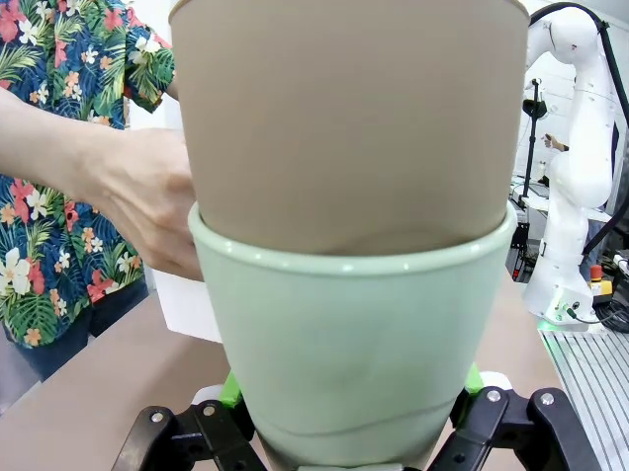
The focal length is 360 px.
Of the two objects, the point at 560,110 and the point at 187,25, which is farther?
the point at 560,110

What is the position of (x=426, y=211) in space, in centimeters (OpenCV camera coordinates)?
(1.9, -0.4, 5.8)

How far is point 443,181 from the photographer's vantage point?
0.056m

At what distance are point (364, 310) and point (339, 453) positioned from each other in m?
0.049

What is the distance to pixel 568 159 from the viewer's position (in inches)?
25.28

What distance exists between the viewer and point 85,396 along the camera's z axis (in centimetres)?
30.5

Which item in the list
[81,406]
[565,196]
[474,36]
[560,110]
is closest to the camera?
[474,36]

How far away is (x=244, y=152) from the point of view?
5.8 centimetres

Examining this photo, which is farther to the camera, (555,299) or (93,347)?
(555,299)

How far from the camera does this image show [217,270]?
69mm

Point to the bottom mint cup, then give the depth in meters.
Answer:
[354,344], 0.065 meters

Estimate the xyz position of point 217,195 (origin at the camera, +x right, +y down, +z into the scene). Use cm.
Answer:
(-1.8, -0.8, 6.5)

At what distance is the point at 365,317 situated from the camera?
0.203 feet

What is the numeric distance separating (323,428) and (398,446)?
23 mm

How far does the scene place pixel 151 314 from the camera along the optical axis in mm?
469

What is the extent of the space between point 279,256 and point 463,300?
0.120 ft

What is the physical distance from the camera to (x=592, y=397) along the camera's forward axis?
47.2cm
